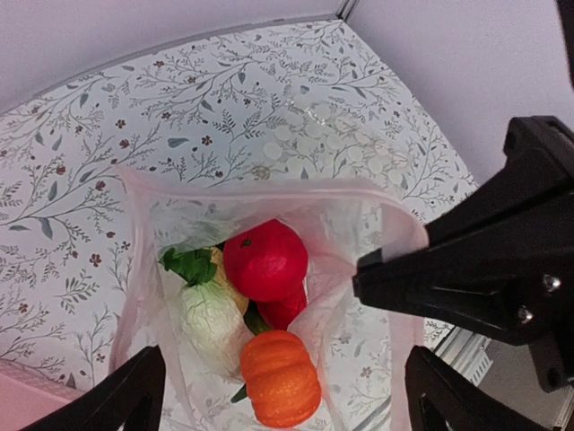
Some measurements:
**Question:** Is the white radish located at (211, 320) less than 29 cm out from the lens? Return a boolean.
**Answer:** True

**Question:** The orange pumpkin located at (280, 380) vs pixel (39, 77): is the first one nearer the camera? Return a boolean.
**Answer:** True

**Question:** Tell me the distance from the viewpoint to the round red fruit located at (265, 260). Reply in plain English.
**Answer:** The range from the camera to the round red fruit located at (265, 260) is 24.5 cm.

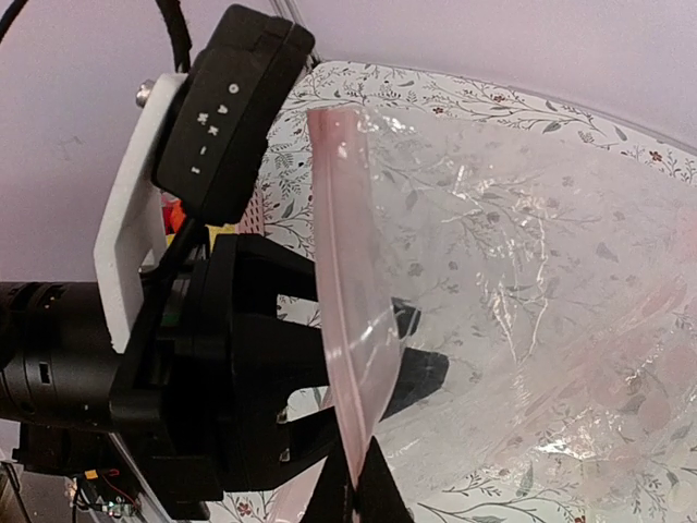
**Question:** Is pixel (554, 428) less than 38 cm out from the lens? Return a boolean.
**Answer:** True

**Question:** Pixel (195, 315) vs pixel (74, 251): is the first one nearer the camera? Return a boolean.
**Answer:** True

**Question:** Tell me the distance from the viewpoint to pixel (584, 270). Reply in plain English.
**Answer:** The range from the camera to pixel (584, 270) is 32.6 cm.

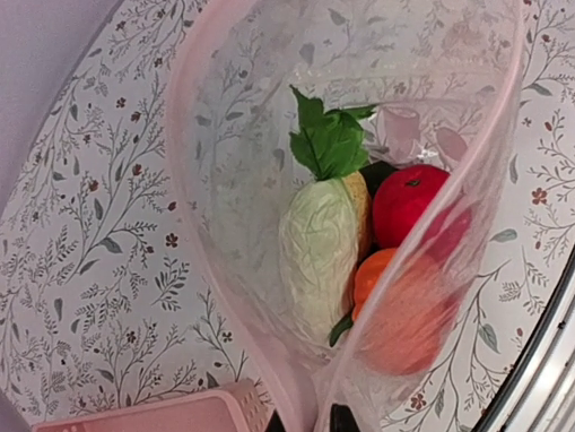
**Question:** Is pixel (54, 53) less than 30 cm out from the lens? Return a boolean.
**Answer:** False

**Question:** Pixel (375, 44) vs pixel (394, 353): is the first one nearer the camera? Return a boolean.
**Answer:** False

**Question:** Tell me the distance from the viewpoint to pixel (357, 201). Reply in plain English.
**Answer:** The range from the camera to pixel (357, 201) is 22.6 cm.

